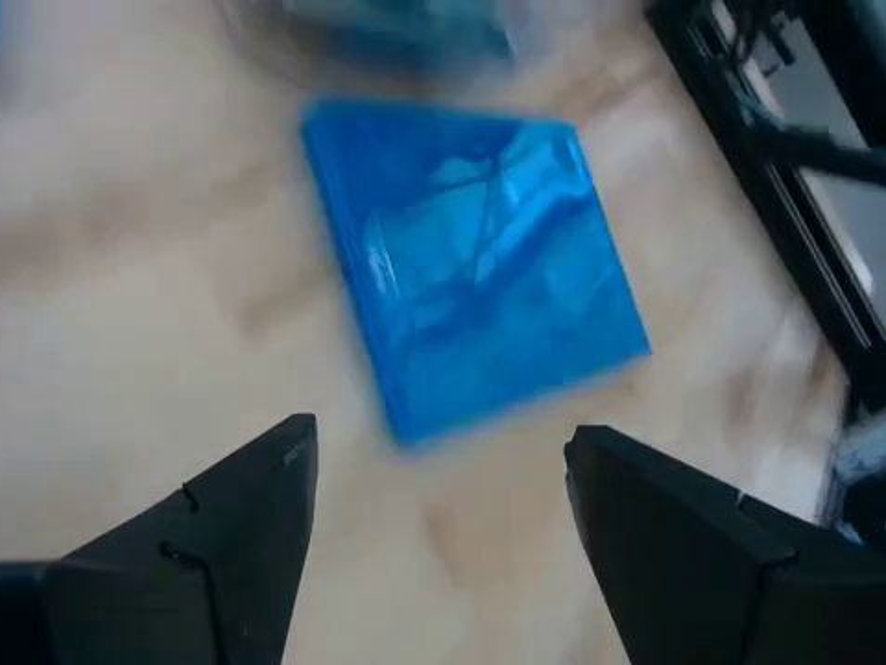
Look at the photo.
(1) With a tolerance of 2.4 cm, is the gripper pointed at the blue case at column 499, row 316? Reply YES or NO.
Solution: NO
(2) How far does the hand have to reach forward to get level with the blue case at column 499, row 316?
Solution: about 0.197 m
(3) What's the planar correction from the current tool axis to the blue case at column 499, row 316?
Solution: right by 0.045 m; down by 0.040 m
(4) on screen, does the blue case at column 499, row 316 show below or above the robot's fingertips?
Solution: above
